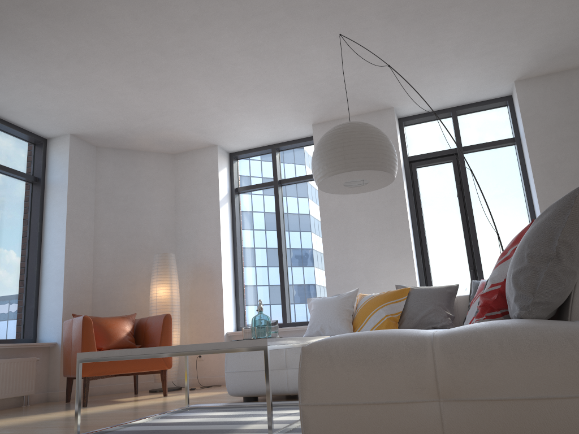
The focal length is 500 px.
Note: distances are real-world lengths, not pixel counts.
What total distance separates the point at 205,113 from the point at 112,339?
2.61 metres

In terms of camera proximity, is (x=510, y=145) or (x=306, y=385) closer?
(x=306, y=385)

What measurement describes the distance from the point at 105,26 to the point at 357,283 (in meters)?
3.53

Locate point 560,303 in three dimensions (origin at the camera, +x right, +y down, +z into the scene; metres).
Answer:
(0.93, 0.29, 1.71)

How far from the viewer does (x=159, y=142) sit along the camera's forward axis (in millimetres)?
6366

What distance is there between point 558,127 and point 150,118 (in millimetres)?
4404

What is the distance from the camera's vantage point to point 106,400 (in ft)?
16.2

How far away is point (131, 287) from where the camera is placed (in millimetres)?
6096

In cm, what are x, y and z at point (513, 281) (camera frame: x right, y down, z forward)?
(77, 22, 173)

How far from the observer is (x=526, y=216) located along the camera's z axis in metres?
5.54

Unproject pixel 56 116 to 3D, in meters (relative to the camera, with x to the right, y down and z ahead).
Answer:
(-2.55, -1.10, 5.48)

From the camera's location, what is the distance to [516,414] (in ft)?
4.30

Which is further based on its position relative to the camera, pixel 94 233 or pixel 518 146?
pixel 94 233

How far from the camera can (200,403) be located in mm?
4008

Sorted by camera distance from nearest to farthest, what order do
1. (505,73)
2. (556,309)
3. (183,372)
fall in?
(556,309) < (505,73) < (183,372)

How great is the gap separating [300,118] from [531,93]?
2526mm

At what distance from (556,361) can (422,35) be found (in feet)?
12.4

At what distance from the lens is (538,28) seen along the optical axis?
4.50 meters

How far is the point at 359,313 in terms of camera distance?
431 centimetres

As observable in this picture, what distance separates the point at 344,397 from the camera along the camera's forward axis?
1.46 m

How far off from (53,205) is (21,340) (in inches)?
59.7

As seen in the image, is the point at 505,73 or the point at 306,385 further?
the point at 505,73

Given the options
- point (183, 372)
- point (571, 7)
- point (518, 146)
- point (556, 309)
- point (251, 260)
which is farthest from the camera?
point (251, 260)
